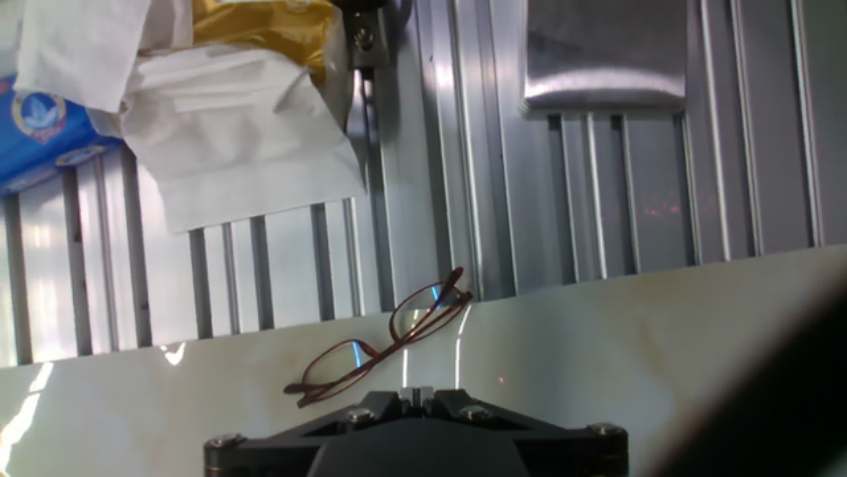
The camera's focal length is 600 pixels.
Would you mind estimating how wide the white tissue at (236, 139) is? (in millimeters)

Maybe 124 mm.

